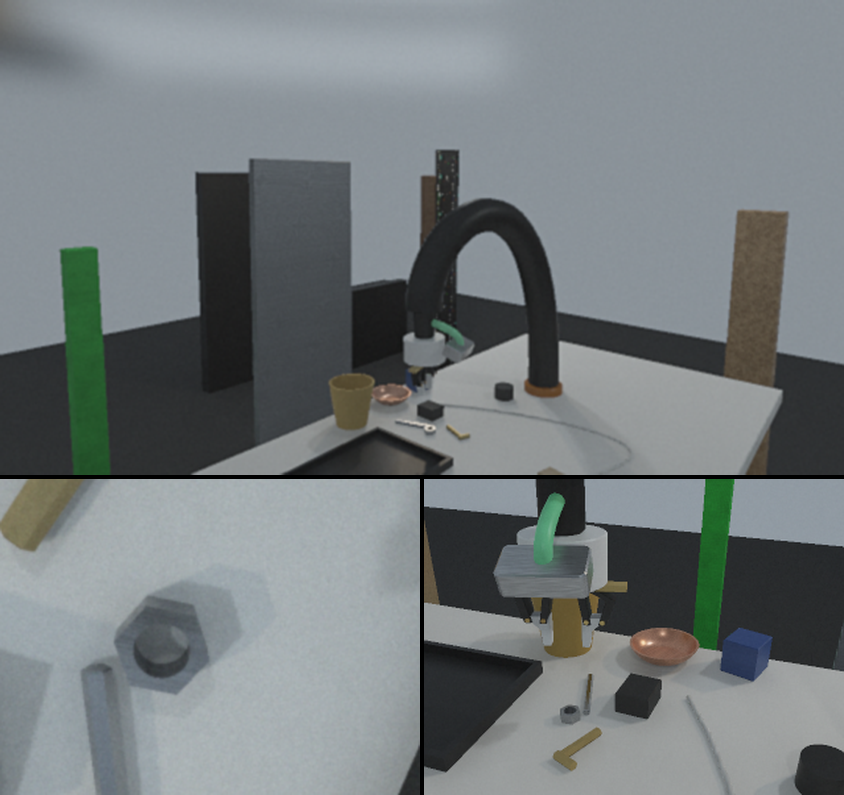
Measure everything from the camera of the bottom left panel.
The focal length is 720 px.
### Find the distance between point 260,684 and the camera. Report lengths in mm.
About 178 mm from the camera.

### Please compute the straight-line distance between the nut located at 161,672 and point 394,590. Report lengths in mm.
roughly 57 mm

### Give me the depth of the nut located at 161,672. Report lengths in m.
Approximately 0.169 m.

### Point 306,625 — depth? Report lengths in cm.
17.4 cm from the camera.

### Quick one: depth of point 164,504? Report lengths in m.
Depth: 0.164 m.

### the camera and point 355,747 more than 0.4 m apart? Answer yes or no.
No

